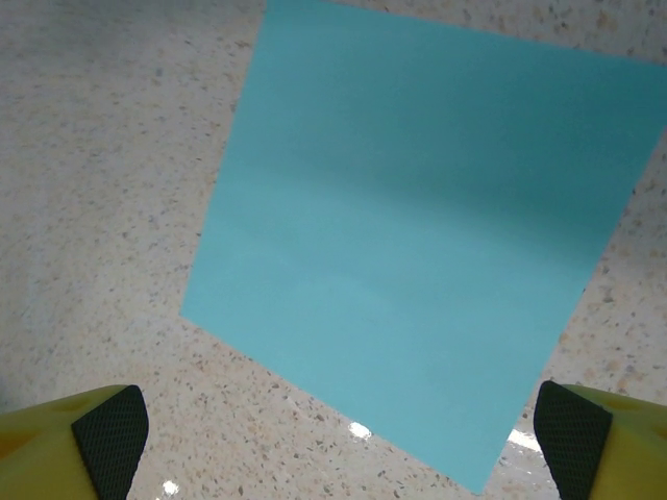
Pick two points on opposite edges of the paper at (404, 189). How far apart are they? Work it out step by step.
Physical span: about 18.9 cm
Edges: (305, 389), (482, 33)
Apparent span = sqrt((482 - 305)^2 + (389 - 33)^2) = 398 px
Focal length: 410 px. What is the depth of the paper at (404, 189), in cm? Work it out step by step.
Distance from the camera = focal length * physical span / apparent span = 410 * 18.9 / 398 = 19.5 cm
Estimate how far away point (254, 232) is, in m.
0.225
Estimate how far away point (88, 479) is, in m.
0.073
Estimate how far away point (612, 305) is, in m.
0.158
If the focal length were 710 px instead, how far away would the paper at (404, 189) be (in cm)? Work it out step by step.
Distance from the camera = focal length * physical span / apparent span = 710 * 18.9 / 398 = 33.7 cm
